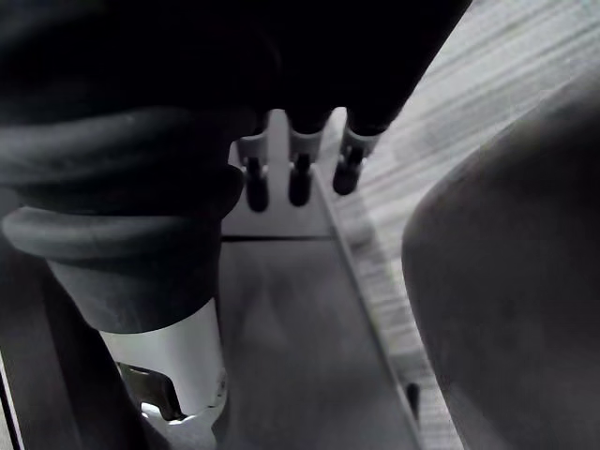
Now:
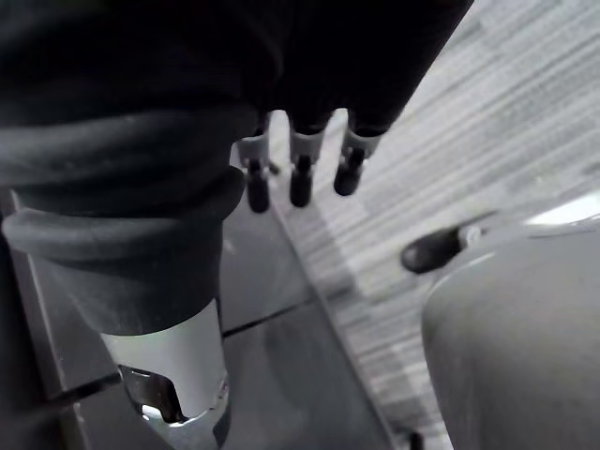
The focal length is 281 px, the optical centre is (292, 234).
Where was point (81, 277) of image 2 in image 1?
on the gripper
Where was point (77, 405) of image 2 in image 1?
hidden
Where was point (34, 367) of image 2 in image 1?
hidden
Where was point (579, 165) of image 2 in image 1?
out of view
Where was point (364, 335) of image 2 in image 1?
[377, 287]
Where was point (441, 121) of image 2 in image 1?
[493, 64]
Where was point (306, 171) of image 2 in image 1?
on the gripper
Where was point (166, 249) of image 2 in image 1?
on the gripper
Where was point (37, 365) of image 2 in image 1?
hidden
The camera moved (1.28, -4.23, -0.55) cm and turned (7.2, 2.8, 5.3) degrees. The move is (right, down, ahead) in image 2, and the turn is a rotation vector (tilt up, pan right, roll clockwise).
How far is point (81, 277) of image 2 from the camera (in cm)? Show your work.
In image 1: it moves with the camera, so can't triangulate
Estimated depth ≈ 5.9 cm
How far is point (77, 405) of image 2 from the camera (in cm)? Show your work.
In image 1: hidden, so can't triangulate
Estimated depth ≈ 13.2 cm
